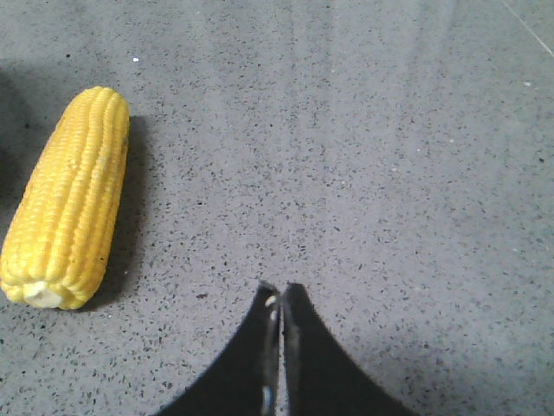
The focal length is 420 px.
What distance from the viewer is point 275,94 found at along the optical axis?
0.34 m

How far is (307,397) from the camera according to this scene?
66mm

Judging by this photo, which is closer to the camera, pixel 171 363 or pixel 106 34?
pixel 171 363

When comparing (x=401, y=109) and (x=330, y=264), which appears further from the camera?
(x=401, y=109)

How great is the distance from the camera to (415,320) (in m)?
0.22

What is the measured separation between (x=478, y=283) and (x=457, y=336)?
0.03m

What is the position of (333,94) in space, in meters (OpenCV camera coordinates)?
(0.043, -0.084, 0.341)

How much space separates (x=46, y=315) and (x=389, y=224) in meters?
0.20

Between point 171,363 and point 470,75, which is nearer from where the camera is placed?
point 171,363

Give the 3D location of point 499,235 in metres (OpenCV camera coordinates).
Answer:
(0.128, 0.021, 0.249)

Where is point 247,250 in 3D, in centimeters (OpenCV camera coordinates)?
(-2.0, 3.0, 25.2)

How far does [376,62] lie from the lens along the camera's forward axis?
1.199 ft

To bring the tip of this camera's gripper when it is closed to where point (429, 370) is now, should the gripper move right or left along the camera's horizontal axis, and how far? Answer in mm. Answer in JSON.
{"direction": "right", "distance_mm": 71}

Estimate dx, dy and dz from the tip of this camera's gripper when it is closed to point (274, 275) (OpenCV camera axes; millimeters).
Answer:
(-4, 11, 124)

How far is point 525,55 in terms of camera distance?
0.36 metres

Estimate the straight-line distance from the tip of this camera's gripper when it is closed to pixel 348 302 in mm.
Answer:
119

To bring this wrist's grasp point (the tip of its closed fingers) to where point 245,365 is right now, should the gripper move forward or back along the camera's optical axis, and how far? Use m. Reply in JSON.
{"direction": "back", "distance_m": 0.041}

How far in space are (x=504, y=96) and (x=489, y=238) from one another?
0.14 meters

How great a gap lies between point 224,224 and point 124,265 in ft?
0.21

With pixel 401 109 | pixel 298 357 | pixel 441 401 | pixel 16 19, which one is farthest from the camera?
pixel 16 19

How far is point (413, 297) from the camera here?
0.748 ft

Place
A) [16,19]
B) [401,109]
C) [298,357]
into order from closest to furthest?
[298,357], [401,109], [16,19]

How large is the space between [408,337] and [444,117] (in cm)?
17.5

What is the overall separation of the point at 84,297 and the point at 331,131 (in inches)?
7.72

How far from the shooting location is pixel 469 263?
23.9 centimetres

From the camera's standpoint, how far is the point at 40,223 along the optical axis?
0.21 meters

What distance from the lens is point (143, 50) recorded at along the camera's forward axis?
0.40 meters
